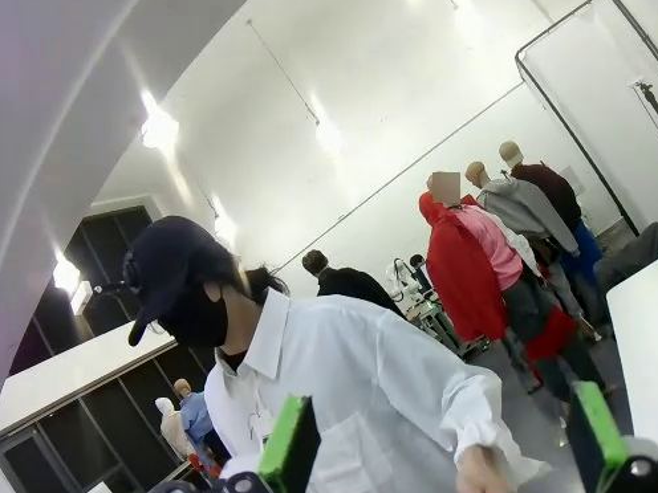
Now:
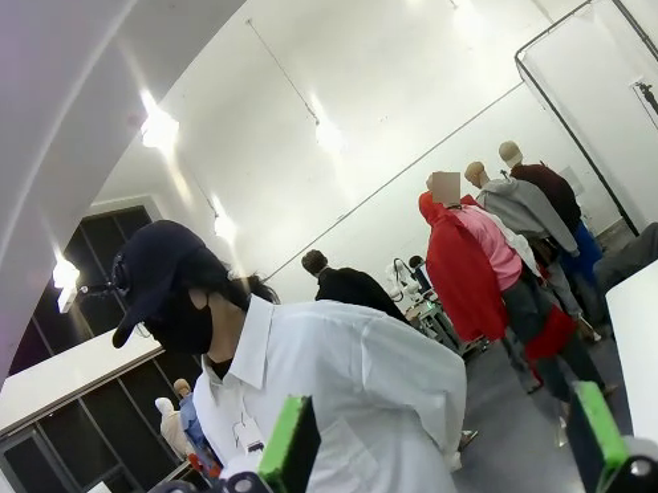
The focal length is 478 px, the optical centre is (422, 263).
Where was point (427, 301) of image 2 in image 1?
[428, 301]
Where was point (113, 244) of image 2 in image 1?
[115, 244]
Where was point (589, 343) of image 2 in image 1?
[590, 343]
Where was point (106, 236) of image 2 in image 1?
[107, 236]
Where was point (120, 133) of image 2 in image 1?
[120, 133]
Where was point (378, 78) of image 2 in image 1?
[378, 78]
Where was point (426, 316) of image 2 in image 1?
[426, 315]
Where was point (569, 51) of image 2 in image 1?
[569, 50]
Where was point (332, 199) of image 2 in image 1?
[332, 199]
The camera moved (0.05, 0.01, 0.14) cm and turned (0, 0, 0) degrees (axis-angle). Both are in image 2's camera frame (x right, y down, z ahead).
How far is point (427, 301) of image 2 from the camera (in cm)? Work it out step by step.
In image 1: (428, 301)
Lens distortion: small
Without the rotation = (428, 301) rotated by (0, 0, 0) degrees = (428, 301)
Parallax in x = 428 - 427 = 1 px, too small to triangulate
Depth by eye ≈ 495.7 cm
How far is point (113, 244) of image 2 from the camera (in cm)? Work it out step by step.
In image 1: (115, 244)
Lens distortion: too large to triangulate
Depth by eye ≈ 615.4 cm
